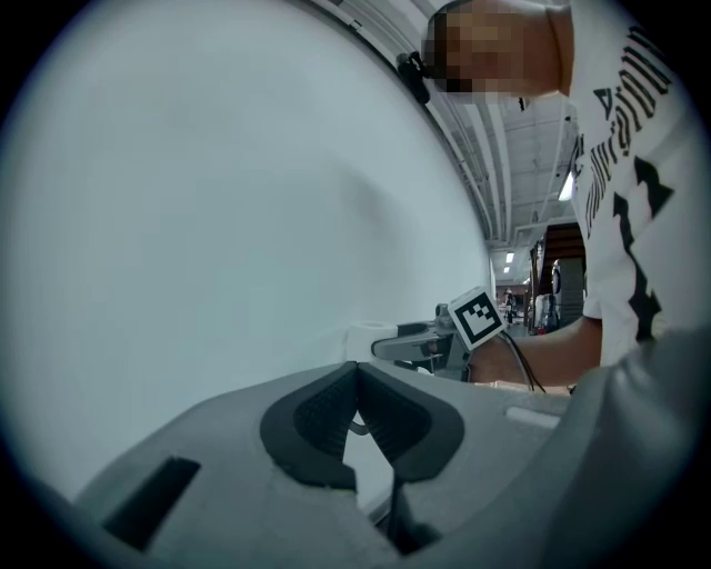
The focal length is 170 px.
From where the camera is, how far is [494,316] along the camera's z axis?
18.3 cm

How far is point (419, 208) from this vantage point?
0.61 metres

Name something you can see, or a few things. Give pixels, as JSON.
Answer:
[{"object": "roll", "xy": [366, 332]}]

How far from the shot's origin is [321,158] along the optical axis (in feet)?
0.97

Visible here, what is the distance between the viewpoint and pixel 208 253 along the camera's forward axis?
16.9 cm

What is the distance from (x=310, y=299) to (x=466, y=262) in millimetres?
1387

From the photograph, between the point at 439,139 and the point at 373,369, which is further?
the point at 439,139

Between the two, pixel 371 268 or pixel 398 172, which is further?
pixel 398 172

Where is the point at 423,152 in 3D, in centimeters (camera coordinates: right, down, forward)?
(37.0, -70.3, 74.3)

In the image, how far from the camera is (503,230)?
8.009ft

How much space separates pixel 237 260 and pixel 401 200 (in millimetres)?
509

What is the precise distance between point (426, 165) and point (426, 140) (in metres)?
0.27

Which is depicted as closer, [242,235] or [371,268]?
[242,235]

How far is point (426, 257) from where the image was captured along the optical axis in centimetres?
62.9

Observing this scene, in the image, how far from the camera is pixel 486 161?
3.699ft

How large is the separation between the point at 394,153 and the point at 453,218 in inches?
29.48

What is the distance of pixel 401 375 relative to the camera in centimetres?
8.7

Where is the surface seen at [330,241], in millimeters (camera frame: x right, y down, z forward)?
(-47, -75, 306)
